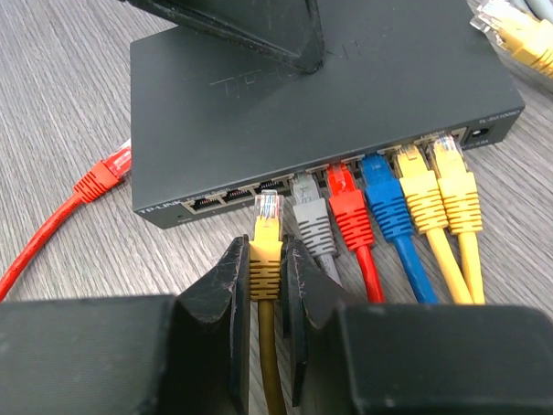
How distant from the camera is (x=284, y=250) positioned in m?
0.13

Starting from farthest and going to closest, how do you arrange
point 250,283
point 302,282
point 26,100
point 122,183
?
point 26,100 → point 122,183 → point 250,283 → point 302,282

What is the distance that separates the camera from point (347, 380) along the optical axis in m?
0.03

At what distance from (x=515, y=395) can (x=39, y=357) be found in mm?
41

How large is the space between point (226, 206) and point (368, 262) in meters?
0.07

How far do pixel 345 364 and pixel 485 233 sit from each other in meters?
0.13

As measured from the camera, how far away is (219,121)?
0.15 metres

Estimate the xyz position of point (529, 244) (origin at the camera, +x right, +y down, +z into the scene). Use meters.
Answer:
(0.096, 0.014, 0.134)

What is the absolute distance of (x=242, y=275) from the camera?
103 millimetres

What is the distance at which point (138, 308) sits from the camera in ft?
0.11

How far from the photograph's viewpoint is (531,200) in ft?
0.46

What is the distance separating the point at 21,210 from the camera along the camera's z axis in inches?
7.72

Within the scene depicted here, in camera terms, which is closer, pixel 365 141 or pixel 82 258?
pixel 365 141

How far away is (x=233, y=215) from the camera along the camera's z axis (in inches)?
6.56

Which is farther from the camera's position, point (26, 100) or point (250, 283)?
point (26, 100)

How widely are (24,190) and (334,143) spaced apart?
6.99 inches

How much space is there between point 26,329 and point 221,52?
157 mm

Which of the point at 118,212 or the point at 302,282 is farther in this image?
the point at 118,212

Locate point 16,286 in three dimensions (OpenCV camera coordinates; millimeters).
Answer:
(-131, 40, 179)

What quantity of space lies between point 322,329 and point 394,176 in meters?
0.11

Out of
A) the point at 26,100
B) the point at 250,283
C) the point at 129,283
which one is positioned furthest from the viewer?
the point at 26,100

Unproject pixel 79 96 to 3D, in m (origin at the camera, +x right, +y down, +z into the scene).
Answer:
(-0.121, -0.069, 0.219)

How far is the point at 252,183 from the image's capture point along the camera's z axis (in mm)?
143
